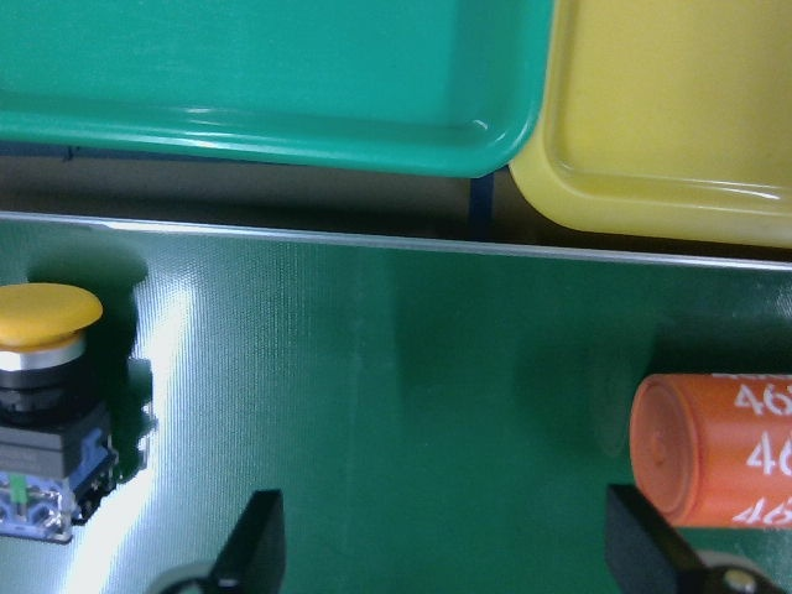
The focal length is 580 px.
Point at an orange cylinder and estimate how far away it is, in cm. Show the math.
Location: (718, 452)
Edge pixels: (710, 374), (710, 526)
Apparent span = 526 - 374 = 152 px
Physical span ~ 4.5 cm
Distance = focal length * physical span / apparent span = 580 * 4.5 / 152 = 17.2 cm
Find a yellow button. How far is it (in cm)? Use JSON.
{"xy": [43, 384], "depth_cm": 17.6}
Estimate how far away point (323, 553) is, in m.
0.208
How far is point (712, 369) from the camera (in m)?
0.196
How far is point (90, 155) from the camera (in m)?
0.252
